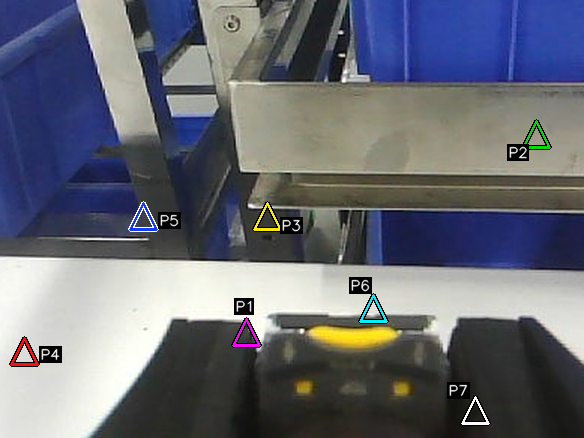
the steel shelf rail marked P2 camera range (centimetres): 46.7
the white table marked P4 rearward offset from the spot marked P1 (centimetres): 45.3
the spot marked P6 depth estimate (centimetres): 55.6
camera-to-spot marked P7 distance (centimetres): 9.7
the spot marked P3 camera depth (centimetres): 73.8
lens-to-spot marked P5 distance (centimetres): 71.4
